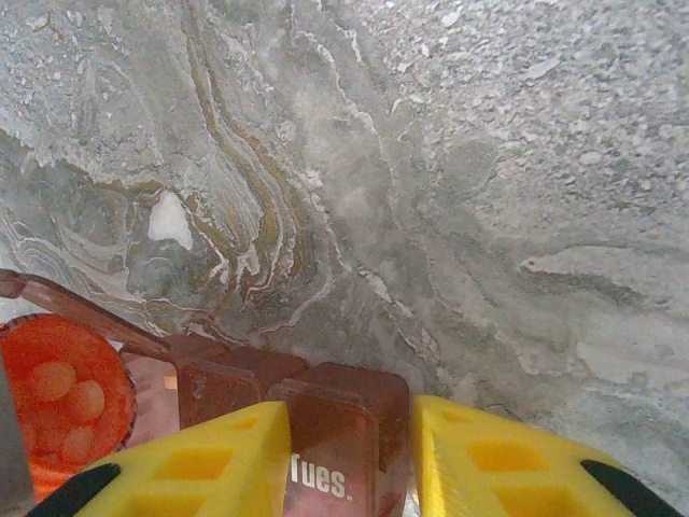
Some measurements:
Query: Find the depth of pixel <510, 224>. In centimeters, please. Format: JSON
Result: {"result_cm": 8.9}
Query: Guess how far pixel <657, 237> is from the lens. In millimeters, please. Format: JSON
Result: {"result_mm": 77}
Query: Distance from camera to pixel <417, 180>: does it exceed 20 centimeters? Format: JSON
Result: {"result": false}
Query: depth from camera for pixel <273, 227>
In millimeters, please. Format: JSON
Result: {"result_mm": 119}
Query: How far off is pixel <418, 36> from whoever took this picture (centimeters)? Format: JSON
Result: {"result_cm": 9.5}
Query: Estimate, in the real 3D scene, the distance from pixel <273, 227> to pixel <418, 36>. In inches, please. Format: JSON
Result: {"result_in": 2.4}
